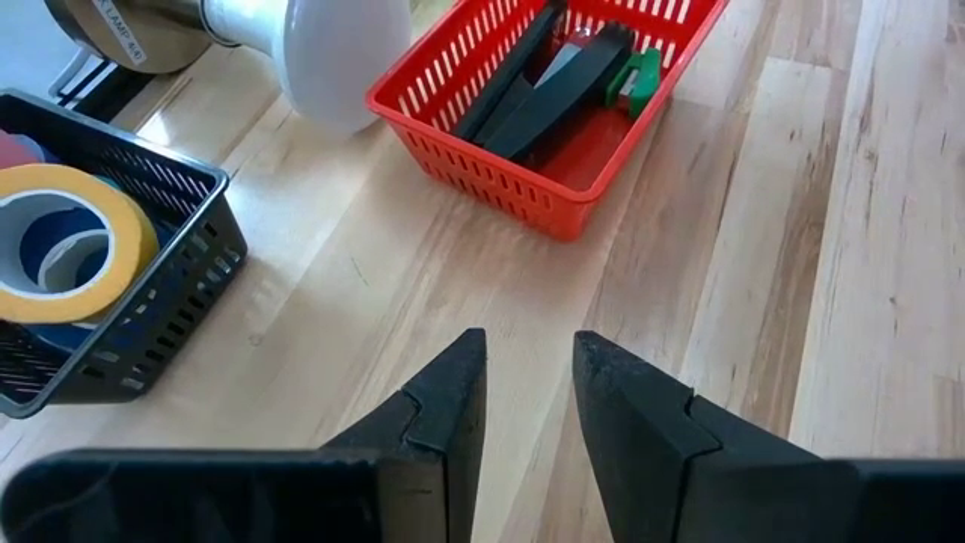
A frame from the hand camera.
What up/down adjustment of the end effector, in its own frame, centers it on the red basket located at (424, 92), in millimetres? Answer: 58mm up
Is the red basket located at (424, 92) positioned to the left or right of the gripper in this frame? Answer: left
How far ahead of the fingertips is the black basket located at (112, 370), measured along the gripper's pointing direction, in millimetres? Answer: approx. 73mm
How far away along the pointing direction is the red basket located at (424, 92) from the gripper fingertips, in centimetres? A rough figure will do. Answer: approx. 17cm
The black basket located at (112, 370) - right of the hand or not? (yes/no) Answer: no
